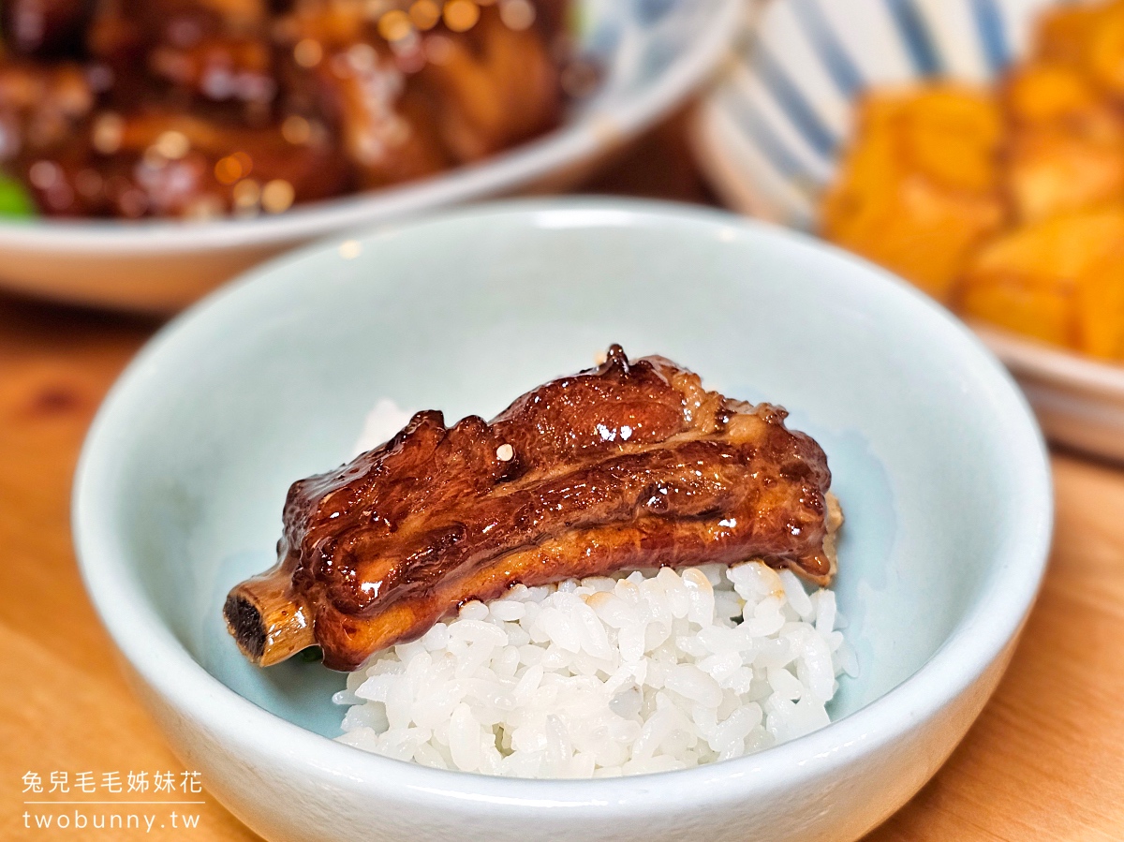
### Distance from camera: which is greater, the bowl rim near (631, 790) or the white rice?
The white rice

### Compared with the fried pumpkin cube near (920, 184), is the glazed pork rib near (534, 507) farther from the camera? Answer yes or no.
No

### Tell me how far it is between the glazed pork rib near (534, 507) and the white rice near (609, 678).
2.2 cm

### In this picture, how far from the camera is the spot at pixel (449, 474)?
20.1 cm

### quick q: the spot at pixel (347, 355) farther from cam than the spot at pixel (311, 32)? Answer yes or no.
No

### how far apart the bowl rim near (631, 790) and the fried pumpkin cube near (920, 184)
16.0 cm

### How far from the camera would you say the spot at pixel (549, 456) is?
20.5 cm

